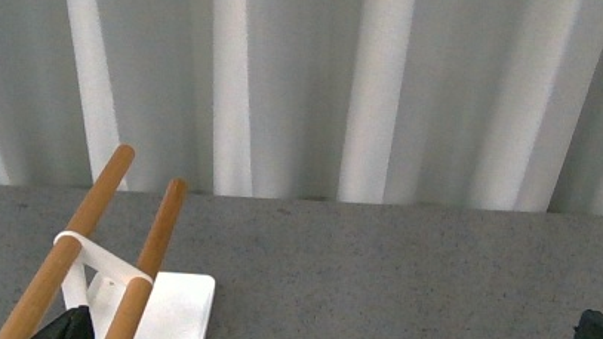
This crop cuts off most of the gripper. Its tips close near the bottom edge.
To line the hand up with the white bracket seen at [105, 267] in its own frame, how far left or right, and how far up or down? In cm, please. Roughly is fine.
11 cm to the left, then 14 cm down.

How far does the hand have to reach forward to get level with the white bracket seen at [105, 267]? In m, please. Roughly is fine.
0.22 m.

